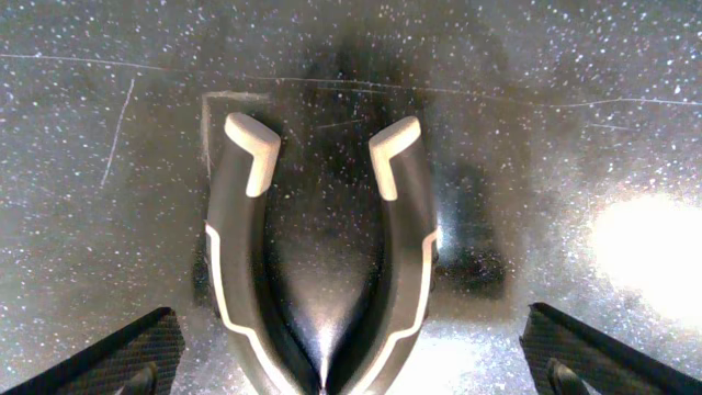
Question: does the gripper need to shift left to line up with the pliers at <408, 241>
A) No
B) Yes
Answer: A) No

